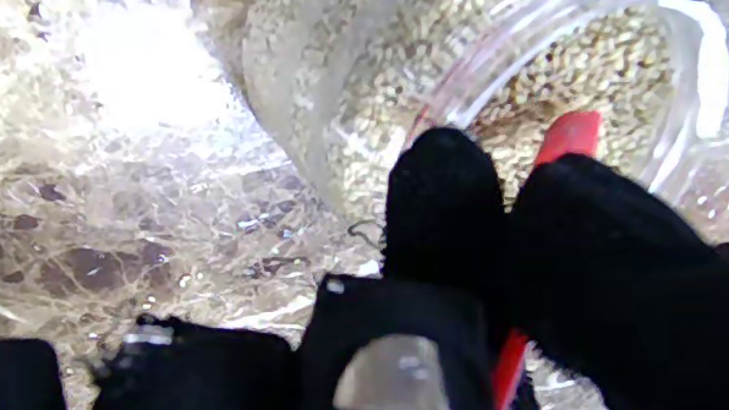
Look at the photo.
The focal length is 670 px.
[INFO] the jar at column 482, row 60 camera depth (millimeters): 128
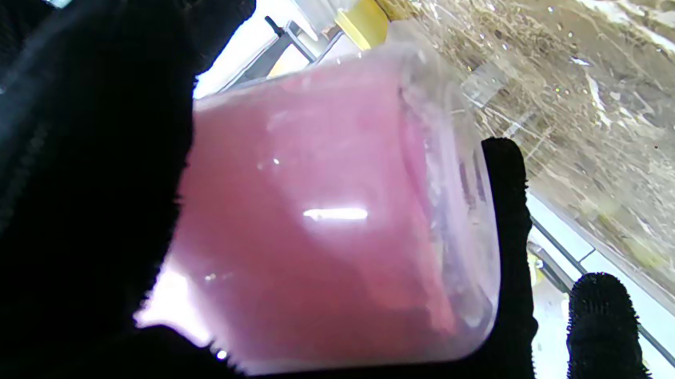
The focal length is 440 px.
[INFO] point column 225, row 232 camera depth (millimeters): 86
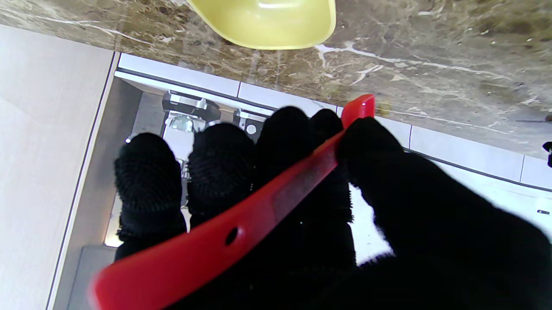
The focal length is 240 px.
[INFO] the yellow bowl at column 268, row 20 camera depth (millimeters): 178
